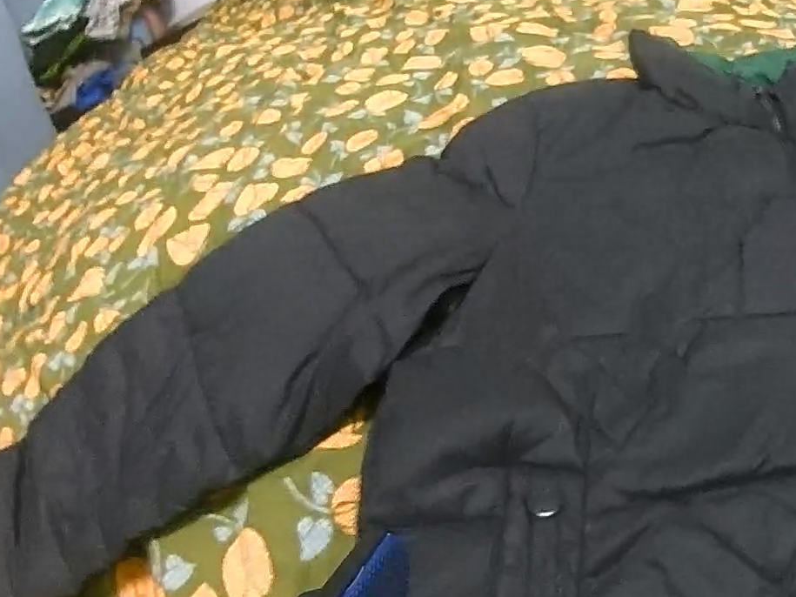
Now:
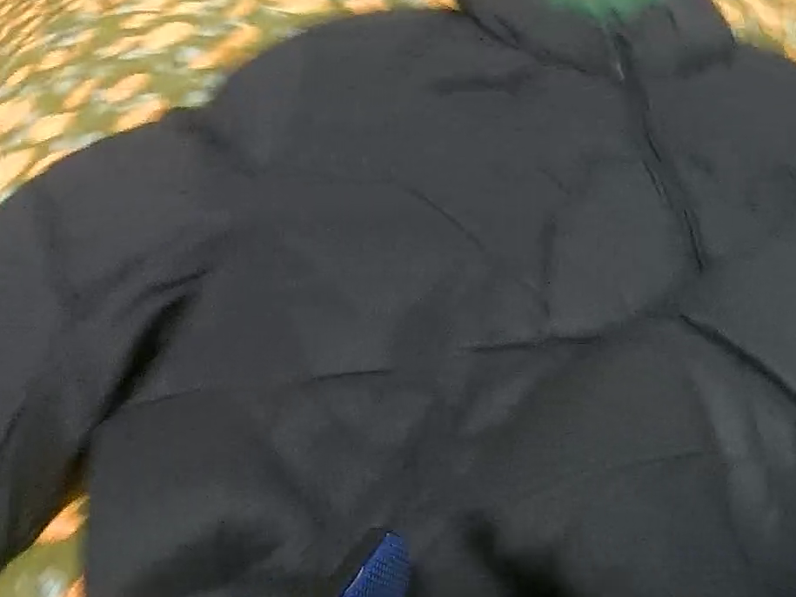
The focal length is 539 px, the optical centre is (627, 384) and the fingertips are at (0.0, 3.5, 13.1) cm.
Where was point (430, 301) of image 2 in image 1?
[655, 292]
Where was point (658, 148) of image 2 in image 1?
out of view
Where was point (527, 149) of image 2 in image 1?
[716, 188]
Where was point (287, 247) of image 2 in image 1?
[542, 255]
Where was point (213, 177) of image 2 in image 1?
[476, 207]
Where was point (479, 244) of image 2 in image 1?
[687, 256]
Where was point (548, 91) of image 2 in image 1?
[724, 145]
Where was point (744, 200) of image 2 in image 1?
out of view
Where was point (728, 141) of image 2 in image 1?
out of view
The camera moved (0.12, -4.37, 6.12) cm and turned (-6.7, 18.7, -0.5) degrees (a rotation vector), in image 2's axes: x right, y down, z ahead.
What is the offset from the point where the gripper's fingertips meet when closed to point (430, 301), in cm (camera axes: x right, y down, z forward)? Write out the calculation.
In image 1: (655, 292)
Lens distortion: small
With the camera's turn undone = (655, 292) rotated by (6.7, -18.7, 0.5) degrees = (474, 220)
Disparity in y = 220 − 301 = -81 px
Pixels from centre = 220 − 384 = -164 px
Depth = (focal length × move down − pixels from centre × move ahead) ÷ disparity = (539 × (-4.37) − (-164) × 6.12) ÷ (-81) = (-2355.43 − (-1003.68)) ÷ (-81) = -1351.75 ÷ (-81) = 16.7 cm
Right of the camera ≈ -6.5 cm
Down from the camera ≈ -2.7 cm
Offset = (right, down, depth) − fingertips = (-6.5, -2.7, 16.7) − (0.0, 3.5, 13.1) = (-6.5, -6.2, 3.6) cm
Between the fingers? no
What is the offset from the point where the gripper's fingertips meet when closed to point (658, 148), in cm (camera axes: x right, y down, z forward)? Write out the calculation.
In image 1: out of view, so can't triangulate
Estimated depth ≈ 26.5 cm
Right of the camera ≈ 1.6 cm
Down from the camera ≈ -12.5 cm
Offset = (right, down, depth) − fingertips = (1.6, -12.5, 26.5) − (0.0, 3.5, 13.1) = (1.6, -16.0, 13.4) cm
Between the fingers? no
